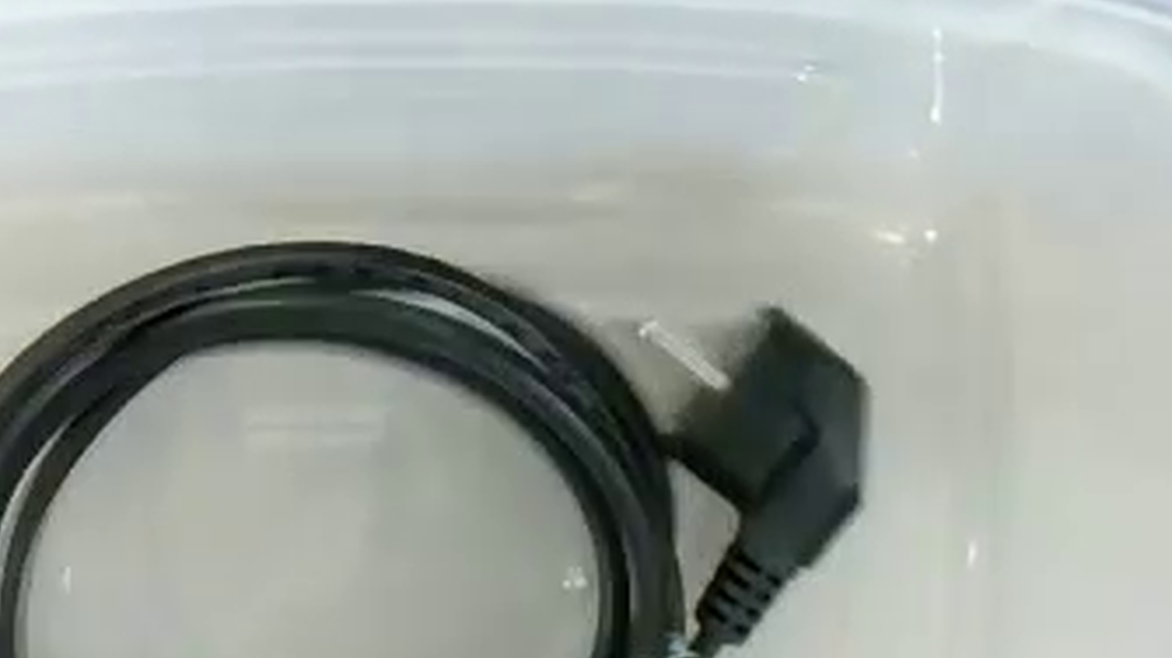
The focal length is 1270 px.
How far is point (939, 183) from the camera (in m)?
0.246
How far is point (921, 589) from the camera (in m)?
0.268
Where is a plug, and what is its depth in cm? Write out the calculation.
Pixel: (778, 439)
Endpoints: (680, 429), (825, 544)
Size in pixels = sqrt((825 - 680)**2 + (544 - 429)**2) = 185 px
True size ~ 3.7 cm
Distance from the camera = focal length * true size / size in pixels = 1270 * 3.7 / 185 = 25.4 cm
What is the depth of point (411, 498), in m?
0.270
